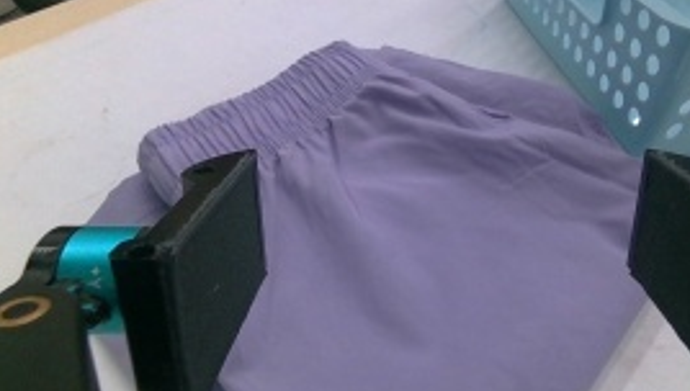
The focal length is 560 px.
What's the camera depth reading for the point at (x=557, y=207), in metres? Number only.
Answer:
0.240
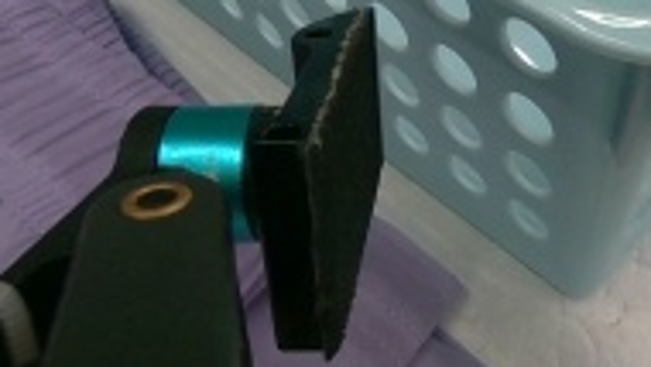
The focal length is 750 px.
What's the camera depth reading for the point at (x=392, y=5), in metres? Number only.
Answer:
0.108
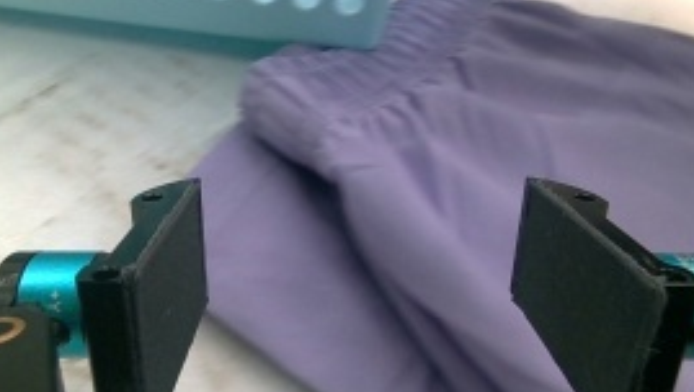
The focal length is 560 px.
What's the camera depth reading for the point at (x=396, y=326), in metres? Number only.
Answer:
0.159
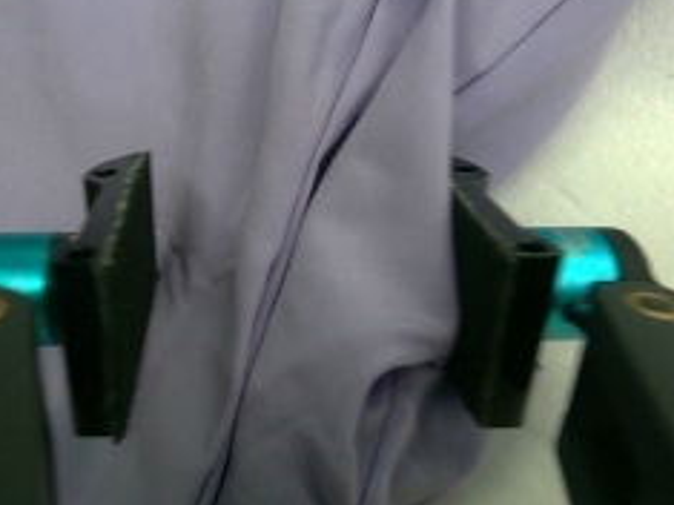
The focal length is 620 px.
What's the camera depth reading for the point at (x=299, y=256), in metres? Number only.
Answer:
0.098
